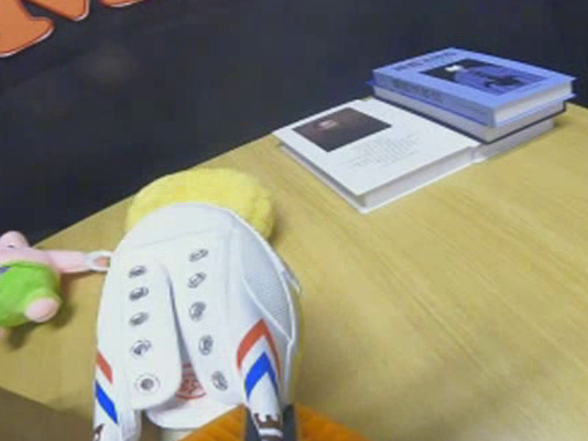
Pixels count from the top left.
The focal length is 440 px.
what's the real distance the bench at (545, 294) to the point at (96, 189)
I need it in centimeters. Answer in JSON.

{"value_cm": 75.3}

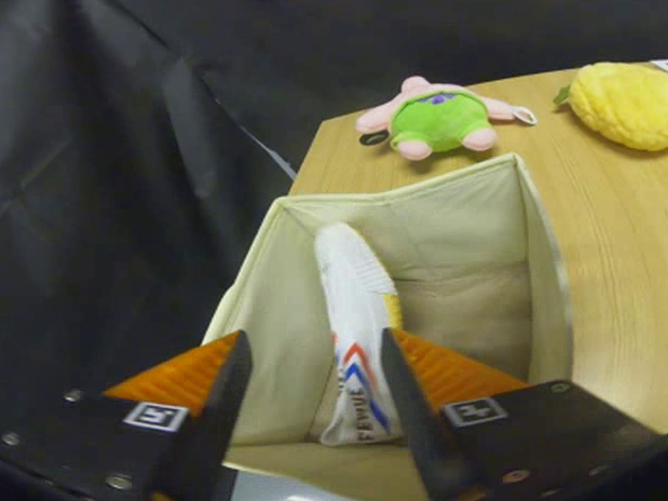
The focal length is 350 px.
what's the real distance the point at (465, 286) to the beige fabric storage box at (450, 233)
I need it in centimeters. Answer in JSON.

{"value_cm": 7.2}

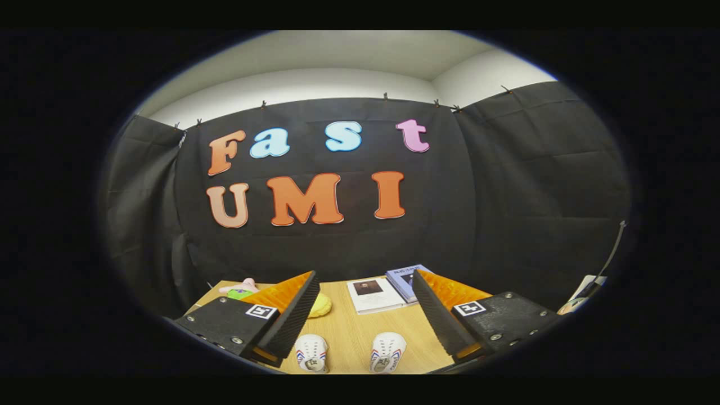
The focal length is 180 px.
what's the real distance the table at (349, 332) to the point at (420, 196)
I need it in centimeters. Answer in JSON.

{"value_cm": 88.2}

